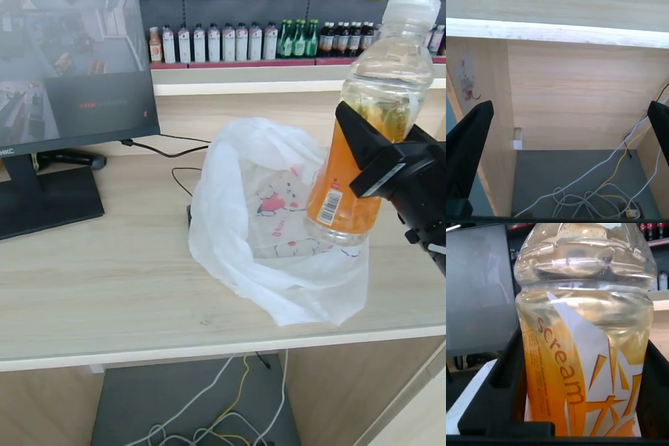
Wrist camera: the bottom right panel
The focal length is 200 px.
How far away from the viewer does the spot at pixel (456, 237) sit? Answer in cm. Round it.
It's 45 centimeters away.

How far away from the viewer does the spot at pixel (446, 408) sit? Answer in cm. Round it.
It's 46 centimeters away.

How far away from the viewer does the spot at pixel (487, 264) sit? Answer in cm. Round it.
It's 45 centimeters away.

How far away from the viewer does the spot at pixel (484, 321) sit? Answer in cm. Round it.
It's 47 centimeters away.

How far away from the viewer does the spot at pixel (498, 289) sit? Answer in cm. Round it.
It's 46 centimeters away.

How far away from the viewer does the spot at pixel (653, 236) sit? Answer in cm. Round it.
It's 147 centimeters away.

